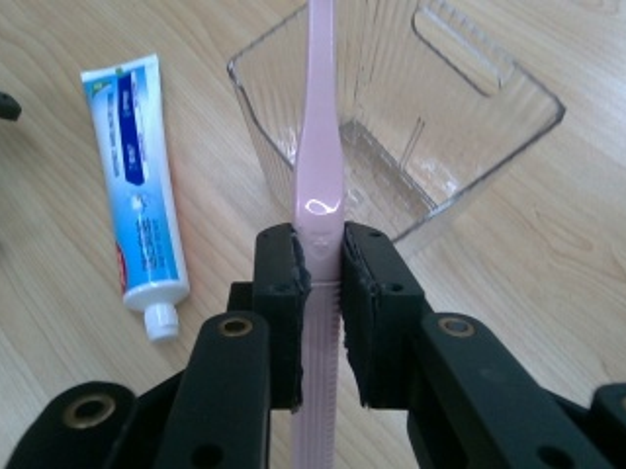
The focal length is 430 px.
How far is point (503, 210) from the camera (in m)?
0.267
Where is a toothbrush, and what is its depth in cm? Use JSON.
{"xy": [319, 165], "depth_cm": 9.5}
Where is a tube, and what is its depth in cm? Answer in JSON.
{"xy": [122, 86], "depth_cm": 30.5}
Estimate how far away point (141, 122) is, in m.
0.281
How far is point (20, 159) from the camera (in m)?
0.309
